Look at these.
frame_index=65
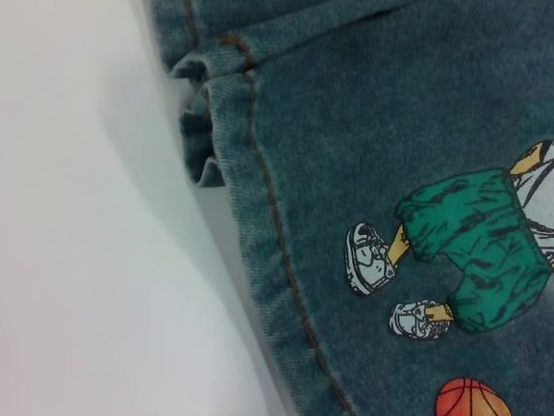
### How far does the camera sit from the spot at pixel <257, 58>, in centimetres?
19.7

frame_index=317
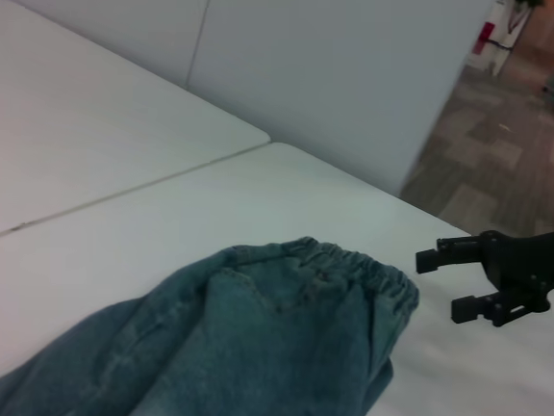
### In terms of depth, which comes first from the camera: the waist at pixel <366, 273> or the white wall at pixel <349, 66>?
waist

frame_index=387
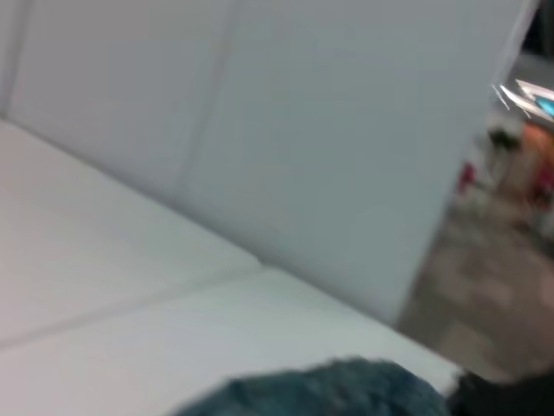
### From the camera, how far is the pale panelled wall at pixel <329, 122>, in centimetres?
83.0

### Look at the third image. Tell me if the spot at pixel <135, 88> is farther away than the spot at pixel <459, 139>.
Yes

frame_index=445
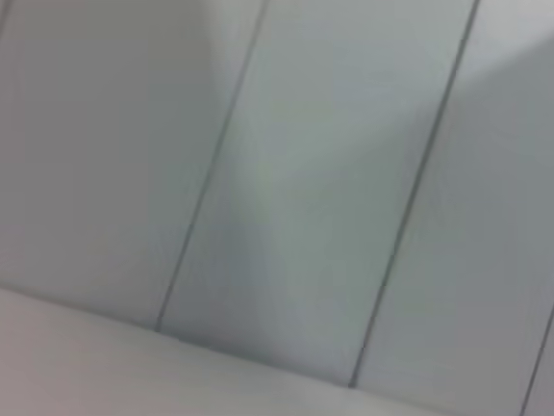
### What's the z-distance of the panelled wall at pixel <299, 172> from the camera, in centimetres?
87.4

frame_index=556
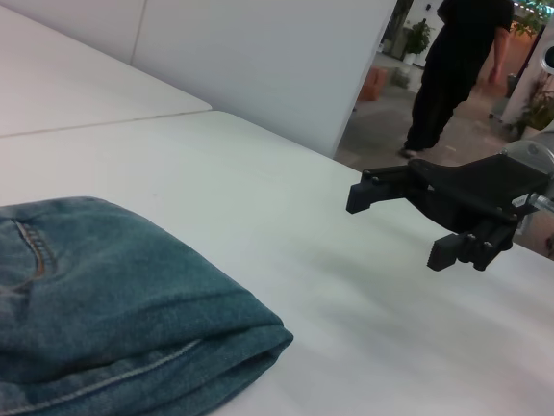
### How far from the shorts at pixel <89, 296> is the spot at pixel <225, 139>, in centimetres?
50.5

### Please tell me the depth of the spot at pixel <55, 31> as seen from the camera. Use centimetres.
105.7

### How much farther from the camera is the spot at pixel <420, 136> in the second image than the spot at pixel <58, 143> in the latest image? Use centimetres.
23.9

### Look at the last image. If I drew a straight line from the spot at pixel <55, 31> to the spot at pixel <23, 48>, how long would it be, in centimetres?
21.1

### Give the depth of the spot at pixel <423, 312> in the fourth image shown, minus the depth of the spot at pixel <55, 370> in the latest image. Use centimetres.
67.7

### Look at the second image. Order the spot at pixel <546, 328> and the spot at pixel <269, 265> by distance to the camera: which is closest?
spot at pixel <269, 265>

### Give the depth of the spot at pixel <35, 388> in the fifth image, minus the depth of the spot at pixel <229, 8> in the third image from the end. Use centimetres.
-61.6

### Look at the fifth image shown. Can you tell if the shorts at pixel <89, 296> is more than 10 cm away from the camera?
Yes

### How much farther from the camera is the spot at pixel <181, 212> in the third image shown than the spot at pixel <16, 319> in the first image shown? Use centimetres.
77.0

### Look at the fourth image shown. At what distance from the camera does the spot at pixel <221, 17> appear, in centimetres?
81.7

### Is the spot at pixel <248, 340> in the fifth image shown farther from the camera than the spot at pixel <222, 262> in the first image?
Yes

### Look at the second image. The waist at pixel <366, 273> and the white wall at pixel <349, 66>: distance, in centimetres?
40.4

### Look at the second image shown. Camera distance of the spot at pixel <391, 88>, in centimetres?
81.6

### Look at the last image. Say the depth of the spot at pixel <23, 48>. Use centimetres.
86.4

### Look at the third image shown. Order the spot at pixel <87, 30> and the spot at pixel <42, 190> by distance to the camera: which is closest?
spot at pixel <42, 190>

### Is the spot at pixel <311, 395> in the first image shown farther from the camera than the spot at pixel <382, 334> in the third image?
No

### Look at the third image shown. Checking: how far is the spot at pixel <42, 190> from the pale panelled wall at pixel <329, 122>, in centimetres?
40.8

